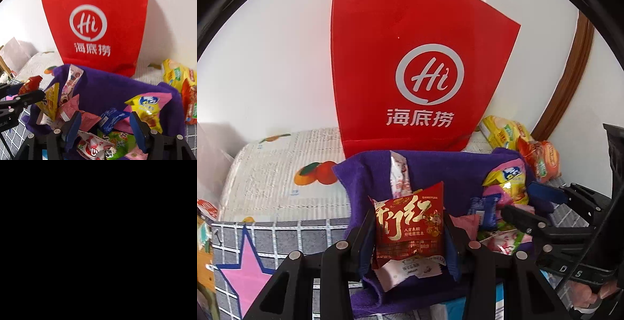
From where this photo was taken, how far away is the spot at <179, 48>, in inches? 9.0 in.
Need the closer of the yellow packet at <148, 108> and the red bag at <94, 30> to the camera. The yellow packet.
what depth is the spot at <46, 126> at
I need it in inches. 6.8 in.
